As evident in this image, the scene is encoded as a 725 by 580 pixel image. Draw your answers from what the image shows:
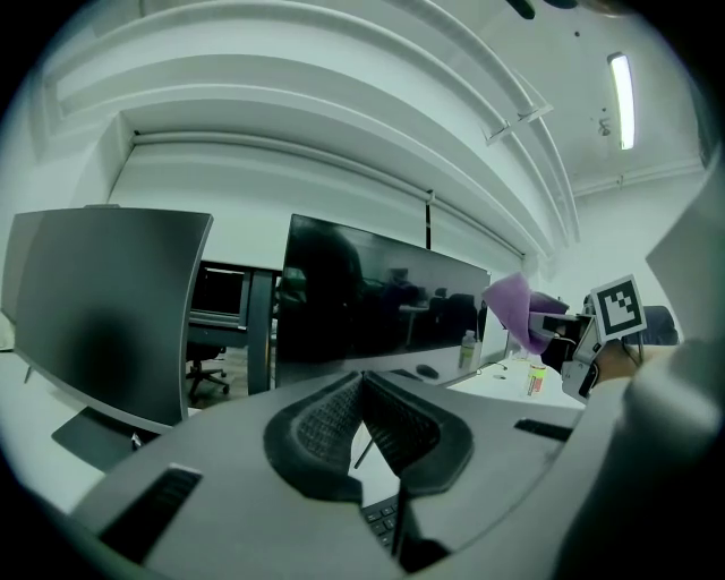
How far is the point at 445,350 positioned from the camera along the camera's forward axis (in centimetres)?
42.5

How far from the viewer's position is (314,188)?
2.375 ft

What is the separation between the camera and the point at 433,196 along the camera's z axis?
995mm

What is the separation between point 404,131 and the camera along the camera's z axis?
0.735 m

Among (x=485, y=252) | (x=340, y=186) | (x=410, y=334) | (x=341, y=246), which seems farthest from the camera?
(x=485, y=252)

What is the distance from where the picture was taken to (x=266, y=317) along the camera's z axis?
2.173 ft

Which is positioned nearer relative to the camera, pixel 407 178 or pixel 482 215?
pixel 407 178

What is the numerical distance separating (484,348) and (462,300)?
47.06 inches

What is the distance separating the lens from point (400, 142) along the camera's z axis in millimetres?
677

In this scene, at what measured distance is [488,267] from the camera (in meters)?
1.330

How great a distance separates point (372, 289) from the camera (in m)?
0.331

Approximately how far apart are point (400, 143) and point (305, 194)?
52.2 centimetres

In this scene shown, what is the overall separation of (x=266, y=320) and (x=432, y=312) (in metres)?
0.639

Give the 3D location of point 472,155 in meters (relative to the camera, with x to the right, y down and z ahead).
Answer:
(0.700, -0.846, 0.825)

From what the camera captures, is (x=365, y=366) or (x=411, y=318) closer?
(x=365, y=366)

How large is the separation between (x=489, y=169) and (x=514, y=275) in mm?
1226

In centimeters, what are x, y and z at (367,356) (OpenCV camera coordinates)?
(0.8, 13.8, 32.7)

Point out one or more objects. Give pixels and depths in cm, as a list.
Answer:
- monitor (385, 312): 34.4 cm
- cloth (515, 308): 21.2 cm
